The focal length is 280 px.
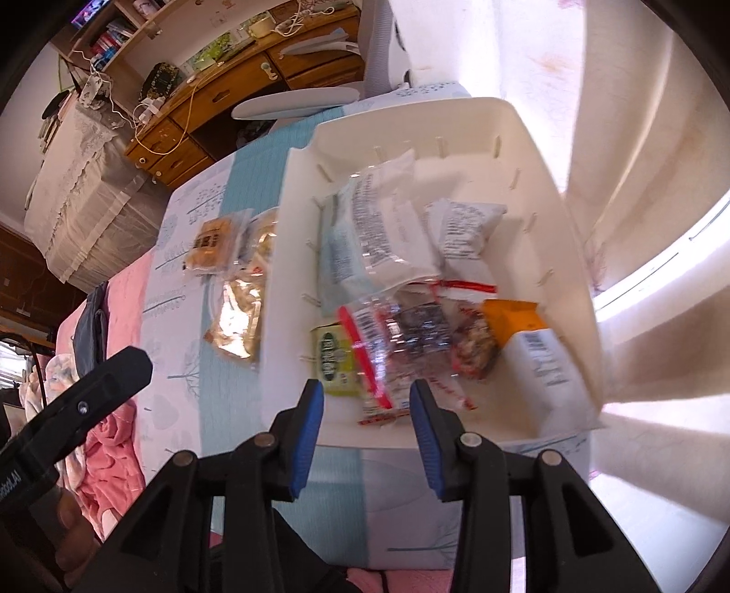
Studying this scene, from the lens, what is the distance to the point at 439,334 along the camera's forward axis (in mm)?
211

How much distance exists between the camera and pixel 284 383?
0.22 meters

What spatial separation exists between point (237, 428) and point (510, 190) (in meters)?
0.43

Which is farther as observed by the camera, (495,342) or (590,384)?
(495,342)

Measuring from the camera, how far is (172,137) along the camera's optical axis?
82.1 centimetres

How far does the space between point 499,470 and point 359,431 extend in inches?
6.31

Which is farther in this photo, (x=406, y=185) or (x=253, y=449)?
(x=406, y=185)

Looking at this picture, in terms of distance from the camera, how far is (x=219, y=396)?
0.31 m

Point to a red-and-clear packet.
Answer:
(393, 347)

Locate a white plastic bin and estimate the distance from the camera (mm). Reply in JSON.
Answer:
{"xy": [522, 163], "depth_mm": 221}

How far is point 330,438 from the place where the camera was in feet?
0.61

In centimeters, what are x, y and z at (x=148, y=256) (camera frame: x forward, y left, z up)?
(67.7, 69.4, 18.6)

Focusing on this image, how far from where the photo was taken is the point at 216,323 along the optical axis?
0.997 feet

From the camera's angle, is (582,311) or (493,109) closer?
(582,311)

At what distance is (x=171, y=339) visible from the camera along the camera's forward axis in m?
0.37

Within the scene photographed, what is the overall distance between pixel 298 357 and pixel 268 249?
152mm

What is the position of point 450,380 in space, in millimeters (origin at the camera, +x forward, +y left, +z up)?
(222, -70, -56)

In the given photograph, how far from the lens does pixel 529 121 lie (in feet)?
0.82

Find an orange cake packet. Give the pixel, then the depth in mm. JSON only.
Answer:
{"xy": [211, 243], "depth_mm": 323}

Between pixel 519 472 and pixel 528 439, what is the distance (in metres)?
0.09
